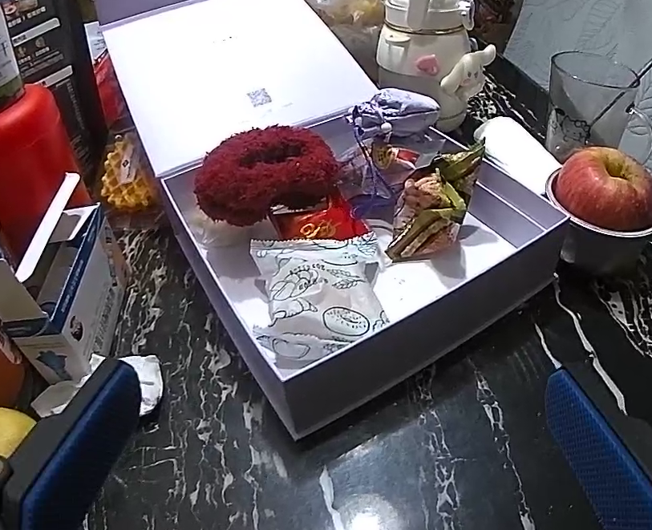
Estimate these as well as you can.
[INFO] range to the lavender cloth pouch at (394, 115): 35.3 centimeters
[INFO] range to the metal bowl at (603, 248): 30.6 centimeters
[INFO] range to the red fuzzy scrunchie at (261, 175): 32.7 centimeters
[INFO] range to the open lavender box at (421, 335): 27.4 centimeters
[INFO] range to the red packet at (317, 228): 35.2 centimeters
